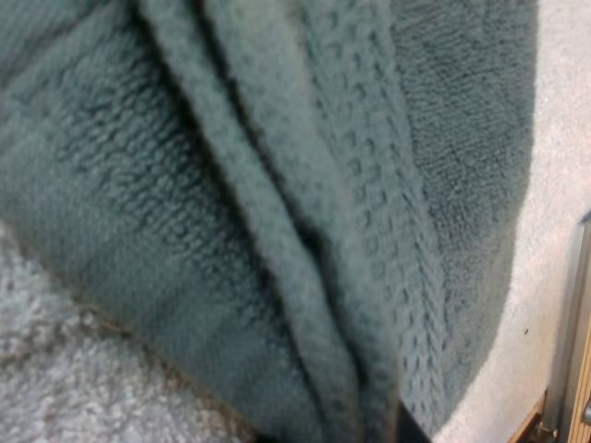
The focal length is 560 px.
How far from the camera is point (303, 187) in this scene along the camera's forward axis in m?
0.103

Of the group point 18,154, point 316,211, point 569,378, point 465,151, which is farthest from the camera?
point 569,378

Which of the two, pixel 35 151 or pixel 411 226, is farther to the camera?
pixel 411 226

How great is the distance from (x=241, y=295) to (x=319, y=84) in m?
0.043

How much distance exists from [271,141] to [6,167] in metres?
0.041

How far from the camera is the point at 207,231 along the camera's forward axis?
0.092 meters

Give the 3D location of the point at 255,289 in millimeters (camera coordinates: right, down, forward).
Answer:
(-9, 10, 97)

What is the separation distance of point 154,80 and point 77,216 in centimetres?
2.3

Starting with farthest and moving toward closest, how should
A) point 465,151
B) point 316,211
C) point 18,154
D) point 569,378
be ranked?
1. point 569,378
2. point 465,151
3. point 316,211
4. point 18,154

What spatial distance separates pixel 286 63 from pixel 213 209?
2.9 centimetres

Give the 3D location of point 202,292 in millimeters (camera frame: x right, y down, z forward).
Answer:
(-17, 10, 93)

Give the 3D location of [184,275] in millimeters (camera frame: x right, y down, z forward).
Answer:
(-20, 7, 91)

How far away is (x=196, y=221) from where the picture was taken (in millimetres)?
91

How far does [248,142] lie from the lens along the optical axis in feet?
0.317

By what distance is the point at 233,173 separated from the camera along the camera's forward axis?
0.094 metres

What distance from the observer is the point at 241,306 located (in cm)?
9.7

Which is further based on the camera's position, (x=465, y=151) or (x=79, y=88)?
(x=465, y=151)

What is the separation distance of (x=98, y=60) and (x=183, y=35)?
0.014 m

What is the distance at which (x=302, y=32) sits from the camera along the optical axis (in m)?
0.104

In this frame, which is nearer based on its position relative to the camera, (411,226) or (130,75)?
(130,75)

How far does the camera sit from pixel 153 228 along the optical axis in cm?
8.6

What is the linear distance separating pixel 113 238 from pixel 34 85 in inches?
0.92

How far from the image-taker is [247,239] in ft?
0.315
